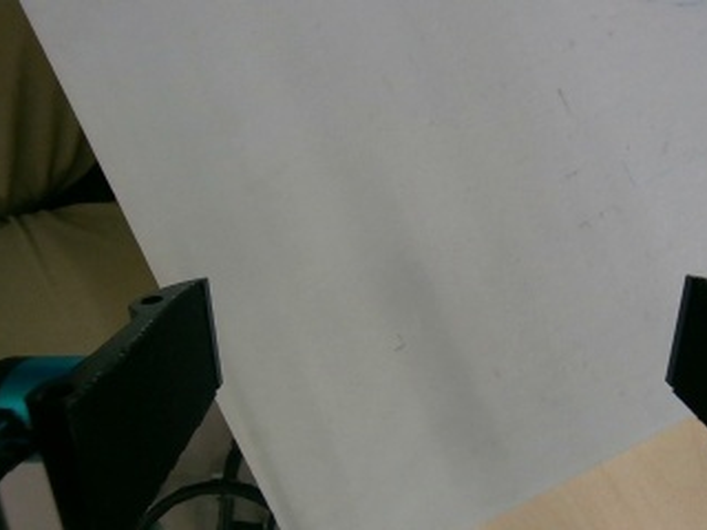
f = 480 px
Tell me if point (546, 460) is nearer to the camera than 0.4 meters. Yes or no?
Yes.
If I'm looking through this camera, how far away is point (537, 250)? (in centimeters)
The depth is 25.0 centimeters.
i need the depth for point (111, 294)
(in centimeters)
Roughly 38.5 centimeters from the viewpoint.
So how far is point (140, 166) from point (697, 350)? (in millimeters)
Roughly 263 millimeters.
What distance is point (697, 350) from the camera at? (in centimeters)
Around 8.6 centimeters.
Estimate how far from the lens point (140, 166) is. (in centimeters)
That's 26.6 centimeters.
